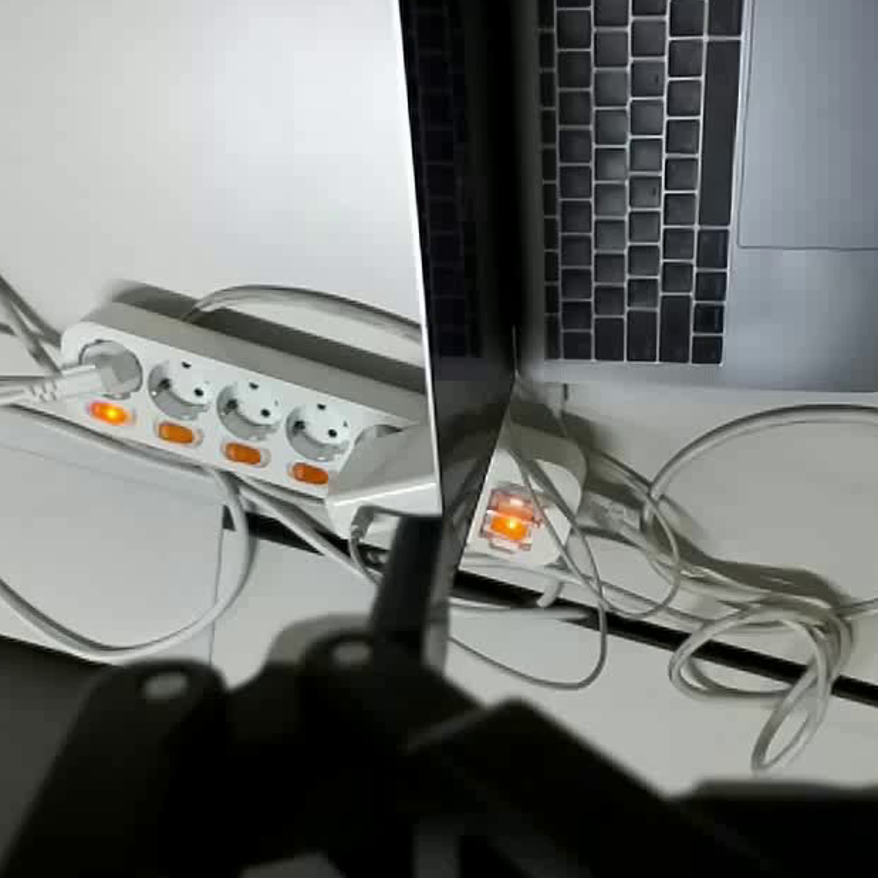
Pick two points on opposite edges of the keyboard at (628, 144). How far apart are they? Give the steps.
Physical span: about 9.9 cm
Opposite edges: (543, 144), (733, 144)
Span in the image = 733 - 543 = 190 px
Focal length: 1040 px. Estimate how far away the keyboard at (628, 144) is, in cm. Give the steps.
Distance = focal length * physical span / span in the image = 1040 * 9.9 / 190 = 54.2 cm
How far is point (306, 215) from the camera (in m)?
0.597
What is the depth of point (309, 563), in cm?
72.0
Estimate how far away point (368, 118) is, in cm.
56.5
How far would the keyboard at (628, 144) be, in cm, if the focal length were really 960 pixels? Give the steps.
Distance = focal length * physical span / span in the image = 960 * 9.9 / 190 = 50.0 cm
